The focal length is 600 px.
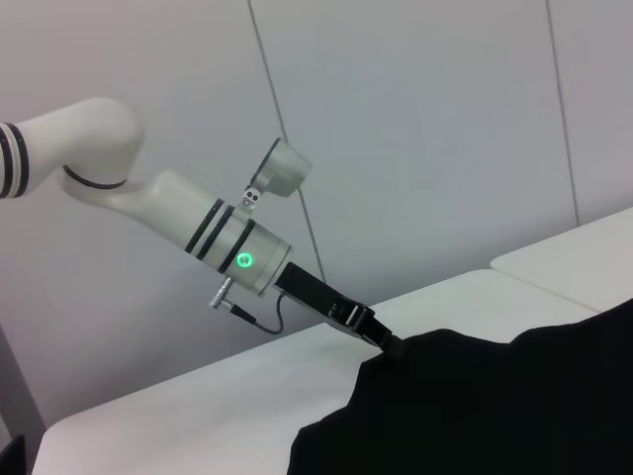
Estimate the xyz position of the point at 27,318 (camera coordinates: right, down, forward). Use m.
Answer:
(-0.356, 0.095, 0.730)

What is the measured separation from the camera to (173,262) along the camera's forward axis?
29.85 inches

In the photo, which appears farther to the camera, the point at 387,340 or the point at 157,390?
the point at 157,390

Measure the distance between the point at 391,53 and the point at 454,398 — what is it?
1.461 feet

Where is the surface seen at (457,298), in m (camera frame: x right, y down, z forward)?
(0.166, 0.073, 0.738)

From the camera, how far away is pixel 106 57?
68.5 centimetres

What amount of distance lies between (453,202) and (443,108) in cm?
13.0

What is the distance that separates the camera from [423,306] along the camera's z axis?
742 mm

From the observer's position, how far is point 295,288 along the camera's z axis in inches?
20.39

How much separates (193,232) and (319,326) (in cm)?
31.7

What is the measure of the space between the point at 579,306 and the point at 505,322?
77 mm

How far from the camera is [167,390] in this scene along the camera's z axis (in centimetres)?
70.3

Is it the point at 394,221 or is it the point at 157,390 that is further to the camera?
the point at 394,221

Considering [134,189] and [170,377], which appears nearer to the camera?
[134,189]

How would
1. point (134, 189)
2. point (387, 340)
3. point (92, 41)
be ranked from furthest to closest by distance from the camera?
point (92, 41) > point (387, 340) > point (134, 189)

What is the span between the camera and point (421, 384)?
0.553m

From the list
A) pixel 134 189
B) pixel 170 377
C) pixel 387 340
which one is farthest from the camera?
pixel 170 377

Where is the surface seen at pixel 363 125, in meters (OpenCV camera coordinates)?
(0.053, -0.148, 0.778)

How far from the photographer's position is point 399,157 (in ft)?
2.629

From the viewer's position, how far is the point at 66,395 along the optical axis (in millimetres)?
761

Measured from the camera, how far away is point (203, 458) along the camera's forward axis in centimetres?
54.5

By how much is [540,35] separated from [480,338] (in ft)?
1.443

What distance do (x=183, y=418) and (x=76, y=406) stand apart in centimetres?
21.5
